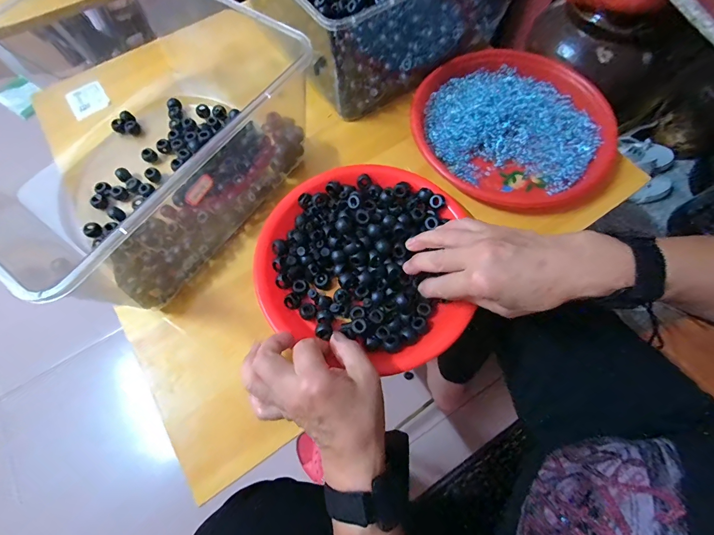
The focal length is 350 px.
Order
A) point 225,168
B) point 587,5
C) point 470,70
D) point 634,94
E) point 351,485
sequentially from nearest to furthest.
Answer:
point 351,485, point 225,168, point 470,70, point 587,5, point 634,94

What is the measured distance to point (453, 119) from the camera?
0.444 meters

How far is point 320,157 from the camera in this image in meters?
0.451

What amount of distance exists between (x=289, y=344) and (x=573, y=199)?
35.6 cm

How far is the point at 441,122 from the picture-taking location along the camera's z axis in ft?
1.459

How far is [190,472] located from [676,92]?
1226 mm

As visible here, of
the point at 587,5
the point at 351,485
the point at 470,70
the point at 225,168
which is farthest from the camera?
the point at 587,5

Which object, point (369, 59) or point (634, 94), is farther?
point (634, 94)

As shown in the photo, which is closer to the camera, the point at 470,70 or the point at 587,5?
the point at 470,70

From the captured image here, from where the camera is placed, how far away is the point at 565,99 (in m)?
0.460

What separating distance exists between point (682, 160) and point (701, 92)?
19.3 centimetres

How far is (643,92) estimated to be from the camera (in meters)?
0.889

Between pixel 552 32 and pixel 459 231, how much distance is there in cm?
83.7

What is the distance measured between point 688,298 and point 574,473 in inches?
6.43

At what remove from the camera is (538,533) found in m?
0.242

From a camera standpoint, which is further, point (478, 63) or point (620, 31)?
point (620, 31)

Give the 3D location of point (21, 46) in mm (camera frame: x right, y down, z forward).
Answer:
(-1061, -699, 1108)

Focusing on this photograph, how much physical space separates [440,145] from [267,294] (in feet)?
0.905

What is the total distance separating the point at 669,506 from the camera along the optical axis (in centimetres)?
19.8

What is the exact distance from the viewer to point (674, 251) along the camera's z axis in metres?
0.281

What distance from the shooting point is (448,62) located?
1.499 feet

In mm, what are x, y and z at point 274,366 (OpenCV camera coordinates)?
(-68, 81, 287)

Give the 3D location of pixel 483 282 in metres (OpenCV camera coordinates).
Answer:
(0.099, 0.012, 0.274)
